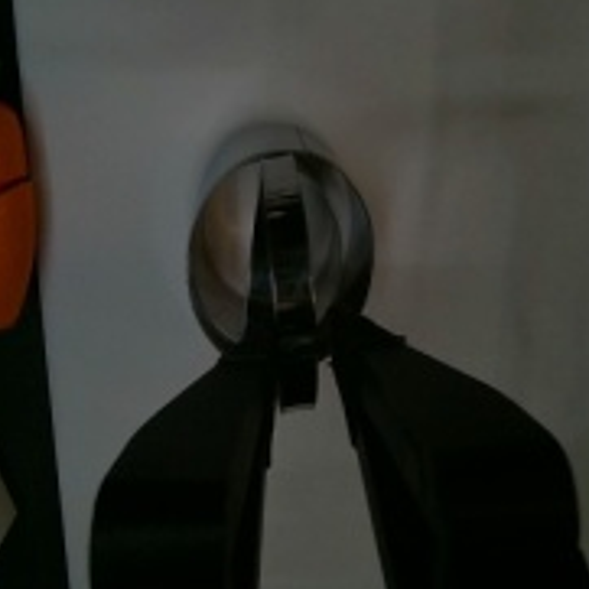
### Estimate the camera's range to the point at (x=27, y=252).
Close to 20.8 cm.

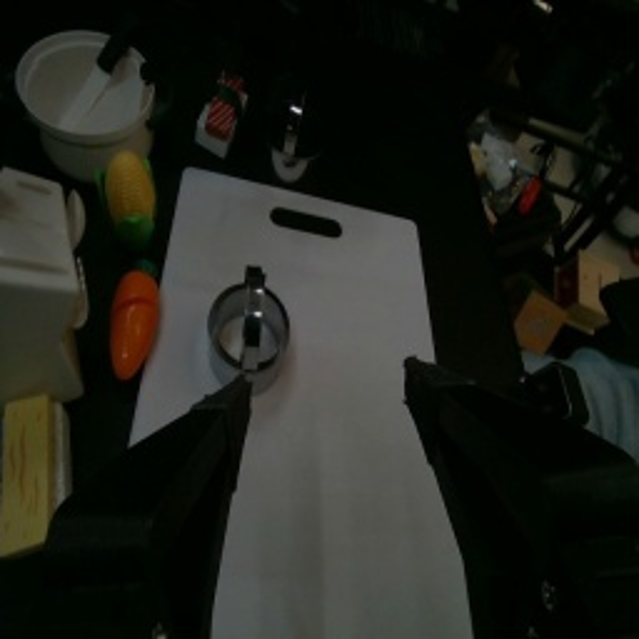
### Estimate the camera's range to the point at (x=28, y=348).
Close to 23.7 cm.

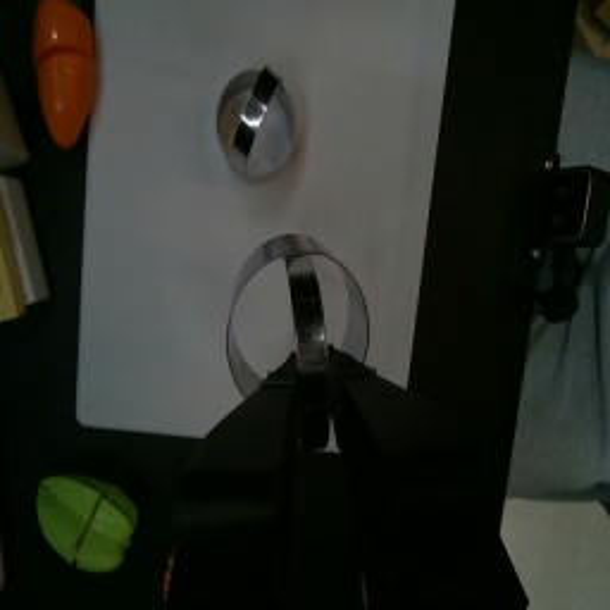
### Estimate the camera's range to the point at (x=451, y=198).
Close to 31.3 cm.

